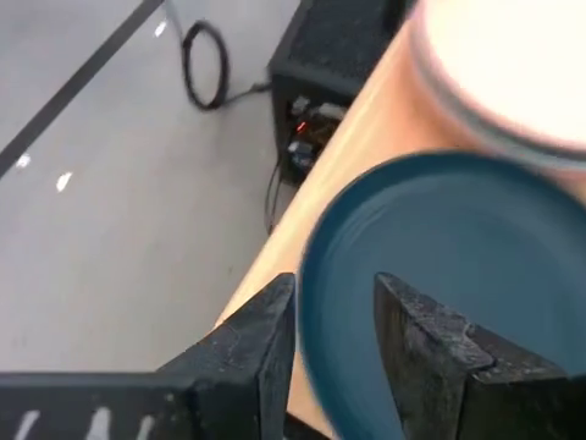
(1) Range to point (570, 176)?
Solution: Point (570, 176) sits about 25 cm away.
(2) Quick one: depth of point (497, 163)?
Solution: It's about 25 cm away.
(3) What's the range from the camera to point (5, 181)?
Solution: It's 60 cm away.
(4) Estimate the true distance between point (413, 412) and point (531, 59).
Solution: I get 29 cm.
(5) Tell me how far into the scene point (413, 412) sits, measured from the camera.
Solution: Approximately 8 cm.
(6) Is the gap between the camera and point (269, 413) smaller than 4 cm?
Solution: Nope.
